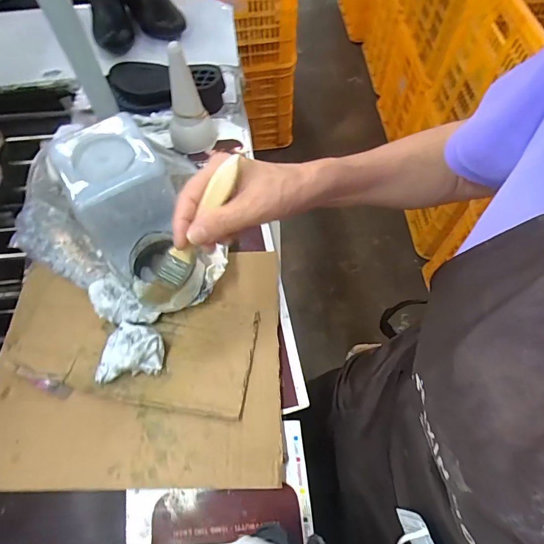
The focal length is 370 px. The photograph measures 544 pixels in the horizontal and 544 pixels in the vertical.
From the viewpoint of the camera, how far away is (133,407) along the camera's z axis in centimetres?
38.0

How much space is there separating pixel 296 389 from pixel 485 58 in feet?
3.016

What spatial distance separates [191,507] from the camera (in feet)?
1.159

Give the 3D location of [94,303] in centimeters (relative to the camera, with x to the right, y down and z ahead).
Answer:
(-20.3, 3.6, 42.3)

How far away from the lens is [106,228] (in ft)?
1.266

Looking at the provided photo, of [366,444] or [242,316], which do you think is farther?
[242,316]

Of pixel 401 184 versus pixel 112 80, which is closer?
pixel 401 184

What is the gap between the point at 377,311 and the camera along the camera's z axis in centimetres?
132.2

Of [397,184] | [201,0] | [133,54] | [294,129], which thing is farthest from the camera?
[294,129]

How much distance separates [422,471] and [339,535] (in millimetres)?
205

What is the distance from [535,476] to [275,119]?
1.526m

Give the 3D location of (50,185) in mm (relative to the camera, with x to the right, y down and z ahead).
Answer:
(-305, -118, 503)

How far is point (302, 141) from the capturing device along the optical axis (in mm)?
1671

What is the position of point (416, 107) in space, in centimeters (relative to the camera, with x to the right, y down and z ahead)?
(48.2, -54.8, 125.3)

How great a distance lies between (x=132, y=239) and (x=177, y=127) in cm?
22.5

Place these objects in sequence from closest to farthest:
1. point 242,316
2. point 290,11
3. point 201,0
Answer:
point 242,316 → point 201,0 → point 290,11

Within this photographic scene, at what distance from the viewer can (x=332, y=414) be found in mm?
487

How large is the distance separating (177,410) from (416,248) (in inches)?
46.69

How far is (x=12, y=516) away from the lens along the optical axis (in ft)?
1.172

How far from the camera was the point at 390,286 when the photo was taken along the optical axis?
1.373 metres

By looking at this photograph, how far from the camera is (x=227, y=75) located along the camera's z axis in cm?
63.9

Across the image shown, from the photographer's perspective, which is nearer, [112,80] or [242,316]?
[242,316]

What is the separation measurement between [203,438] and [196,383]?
0.053m
